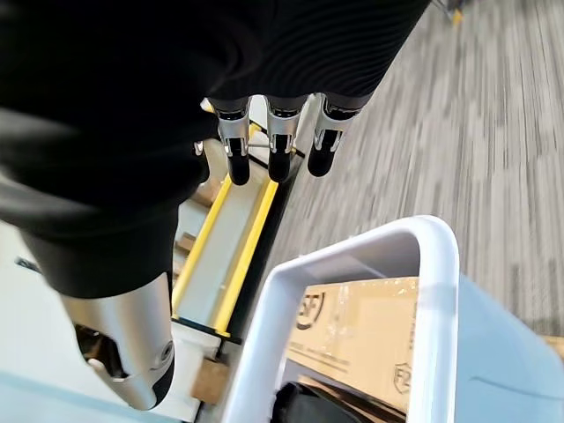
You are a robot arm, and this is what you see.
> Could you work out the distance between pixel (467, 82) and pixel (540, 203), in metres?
0.552
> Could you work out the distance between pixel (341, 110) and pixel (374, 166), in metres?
1.178
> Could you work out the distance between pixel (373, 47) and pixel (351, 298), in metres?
0.332
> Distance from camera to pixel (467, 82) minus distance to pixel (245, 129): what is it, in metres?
0.773
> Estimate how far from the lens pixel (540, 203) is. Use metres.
0.588
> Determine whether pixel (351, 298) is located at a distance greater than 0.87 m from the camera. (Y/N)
N
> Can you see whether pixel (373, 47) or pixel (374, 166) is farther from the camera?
pixel (374, 166)
